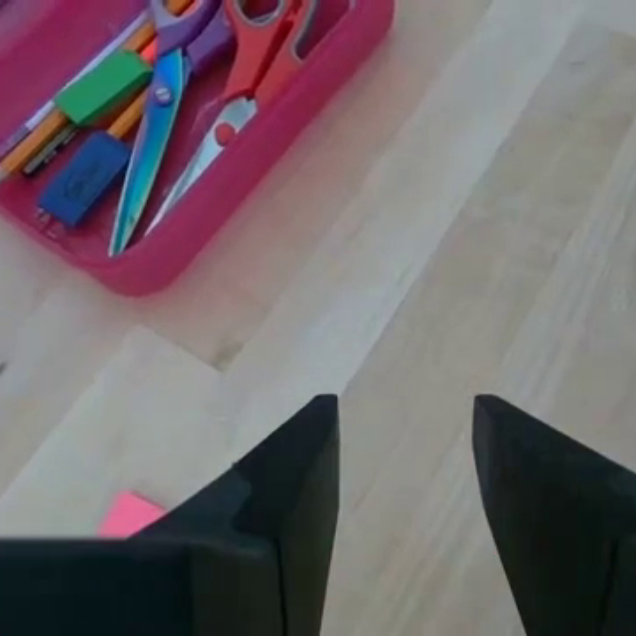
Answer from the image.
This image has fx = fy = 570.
camera range to the pink eraser at (133,513):
20.9 cm
the pink eraser at (133,513) to the small blue eraser at (82,182) dist:
15.4 cm
the small blue eraser at (82,182) z-depth:
26.6 cm
the small blue eraser at (82,182) measured length:
4.8 cm
